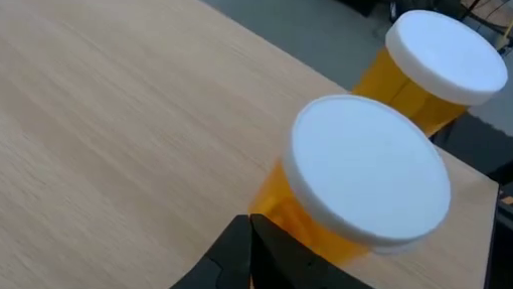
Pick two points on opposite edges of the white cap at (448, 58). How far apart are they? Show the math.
Physical span ≈ 4.3 cm
Edges: (395, 22), (496, 92)
Span in the image = √((496 − 395)² + (92 − 22)²) = 123 px
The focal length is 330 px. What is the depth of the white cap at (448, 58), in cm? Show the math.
Depth = focal length × physical span ÷ span in the image = 330 × 4.3 ÷ 123 = 11.5 cm
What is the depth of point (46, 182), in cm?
13.2
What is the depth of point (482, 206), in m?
0.173
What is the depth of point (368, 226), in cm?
7.9
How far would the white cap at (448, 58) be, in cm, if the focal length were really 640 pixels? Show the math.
Depth = focal length × physical span ÷ span in the image = 640 × 4.3 ÷ 123 = 22.4 cm
